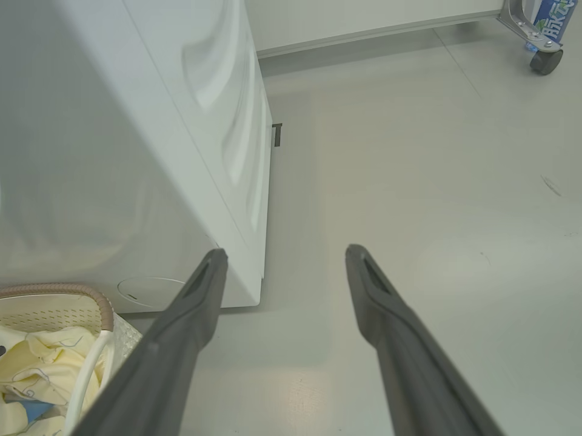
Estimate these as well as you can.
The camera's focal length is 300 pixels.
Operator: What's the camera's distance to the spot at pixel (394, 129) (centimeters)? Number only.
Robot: 60.6
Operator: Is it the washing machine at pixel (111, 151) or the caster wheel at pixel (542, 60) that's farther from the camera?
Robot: caster wheel
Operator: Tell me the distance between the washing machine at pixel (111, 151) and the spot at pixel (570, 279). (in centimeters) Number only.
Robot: 53.0
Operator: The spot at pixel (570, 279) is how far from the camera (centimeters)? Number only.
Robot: 38.6
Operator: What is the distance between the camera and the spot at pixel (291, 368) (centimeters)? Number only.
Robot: 37.7
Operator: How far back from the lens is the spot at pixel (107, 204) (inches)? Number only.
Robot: 8.8
